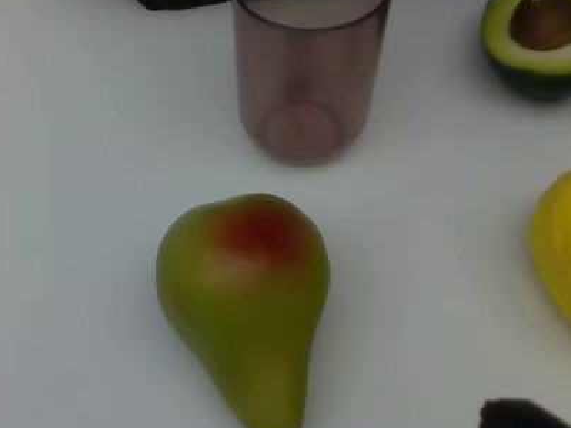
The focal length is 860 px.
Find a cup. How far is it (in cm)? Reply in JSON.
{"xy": [310, 43], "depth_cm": 35.4}
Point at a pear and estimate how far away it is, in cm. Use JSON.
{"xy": [243, 301], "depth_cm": 33.3}
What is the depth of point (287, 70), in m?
0.371
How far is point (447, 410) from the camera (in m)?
0.358
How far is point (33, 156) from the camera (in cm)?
44.7
